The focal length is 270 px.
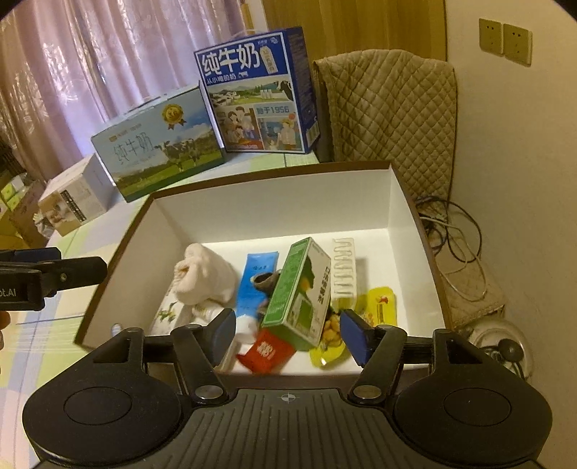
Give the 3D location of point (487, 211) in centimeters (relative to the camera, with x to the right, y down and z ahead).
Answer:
(57.1, -10.7, 61.3)

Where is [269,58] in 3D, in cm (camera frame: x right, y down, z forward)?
(-3.5, -36.0, 41.6)

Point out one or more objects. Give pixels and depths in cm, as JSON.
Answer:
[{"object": "quilted cover", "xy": [390, 108], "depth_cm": 59.2}, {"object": "green carton", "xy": [299, 289], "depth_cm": 27.2}, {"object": "red packet", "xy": [265, 352], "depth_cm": 26.7}, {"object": "blue tube", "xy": [249, 300], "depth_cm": 32.4}]

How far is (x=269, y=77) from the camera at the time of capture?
0.45 meters

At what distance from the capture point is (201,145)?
55.3cm

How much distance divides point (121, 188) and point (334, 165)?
521mm

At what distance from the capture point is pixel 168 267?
1.281ft

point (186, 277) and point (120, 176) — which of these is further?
point (120, 176)

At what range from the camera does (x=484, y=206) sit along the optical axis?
62.1 centimetres

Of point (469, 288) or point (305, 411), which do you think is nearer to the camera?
point (305, 411)

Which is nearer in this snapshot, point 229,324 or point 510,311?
point 229,324

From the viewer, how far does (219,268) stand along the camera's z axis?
32.6 cm

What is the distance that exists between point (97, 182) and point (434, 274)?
744mm

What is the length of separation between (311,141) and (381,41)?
350 mm

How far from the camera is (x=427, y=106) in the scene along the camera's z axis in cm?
59.0

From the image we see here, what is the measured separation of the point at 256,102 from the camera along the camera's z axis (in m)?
0.50

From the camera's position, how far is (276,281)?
1.022 ft

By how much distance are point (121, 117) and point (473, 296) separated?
3.183ft
